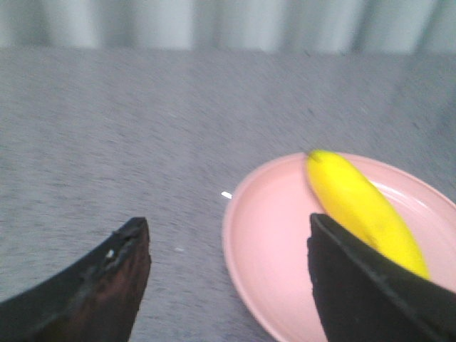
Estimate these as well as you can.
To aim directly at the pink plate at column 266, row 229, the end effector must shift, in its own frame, down.
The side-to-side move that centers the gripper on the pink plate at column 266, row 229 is 3.4 centimetres right.
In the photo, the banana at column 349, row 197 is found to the right of the gripper.
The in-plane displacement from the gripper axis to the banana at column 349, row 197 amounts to 9.6 centimetres right and 5.4 centimetres down.
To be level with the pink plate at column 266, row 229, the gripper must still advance 15.4 centimetres.
